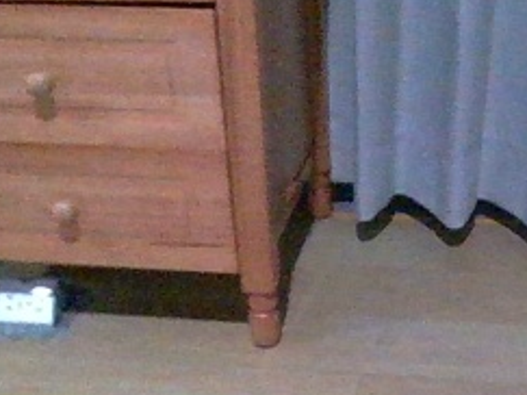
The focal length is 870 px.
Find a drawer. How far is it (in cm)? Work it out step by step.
Location: (16, 72)
Endpoints: (38, 143), (41, 6)
Apparent size = √((41 - 38)² + (143 - 6)²) = 137 px
Real size ≈ 13.9 cm
Depth = focal length × real size / apparent size = 870 × 13.9 / 137 = 88.3 cm
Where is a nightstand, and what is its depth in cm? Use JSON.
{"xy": [79, 55], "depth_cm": 85.0}
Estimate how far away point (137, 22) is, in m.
0.828
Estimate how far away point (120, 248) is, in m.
0.952
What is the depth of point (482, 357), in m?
1.056
